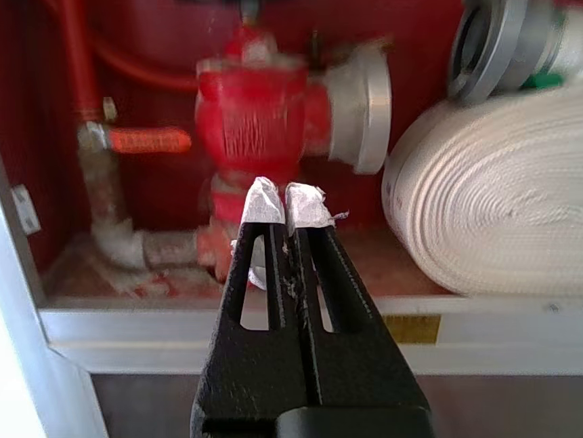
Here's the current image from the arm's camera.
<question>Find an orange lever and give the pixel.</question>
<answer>(148, 140)</answer>
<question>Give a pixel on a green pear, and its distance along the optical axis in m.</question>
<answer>The camera can't see the green pear from here.</answer>
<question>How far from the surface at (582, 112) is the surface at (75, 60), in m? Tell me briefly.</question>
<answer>Close to 0.407 metres.</answer>
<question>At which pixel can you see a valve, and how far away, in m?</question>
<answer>(250, 115), 0.334 metres</answer>
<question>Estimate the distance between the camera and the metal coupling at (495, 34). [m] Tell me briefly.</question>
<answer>Around 0.334 metres.</answer>
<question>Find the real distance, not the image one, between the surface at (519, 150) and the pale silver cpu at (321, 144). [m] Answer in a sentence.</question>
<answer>This photo doesn't show any pale silver cpu.</answer>
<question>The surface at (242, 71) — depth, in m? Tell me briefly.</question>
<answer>0.334 metres.</answer>
